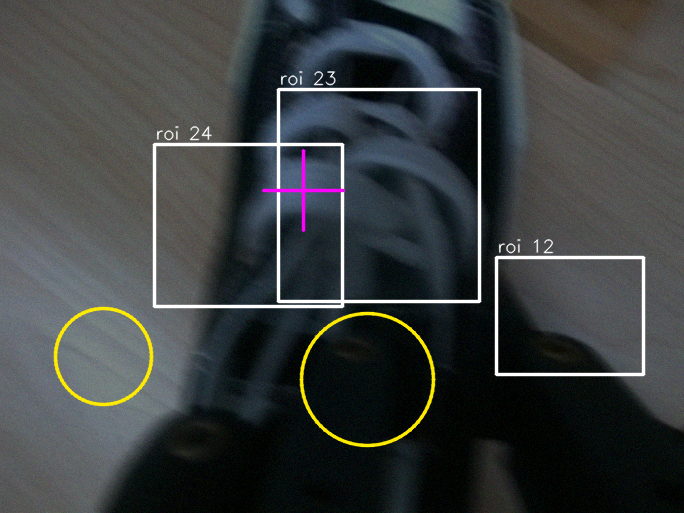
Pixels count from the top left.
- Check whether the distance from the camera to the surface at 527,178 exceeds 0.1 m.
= Yes
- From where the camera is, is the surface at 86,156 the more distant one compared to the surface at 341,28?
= Yes
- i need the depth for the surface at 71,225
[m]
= 0.164
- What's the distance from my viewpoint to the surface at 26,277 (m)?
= 0.160
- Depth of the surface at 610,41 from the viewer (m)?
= 0.170
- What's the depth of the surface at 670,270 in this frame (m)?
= 0.155
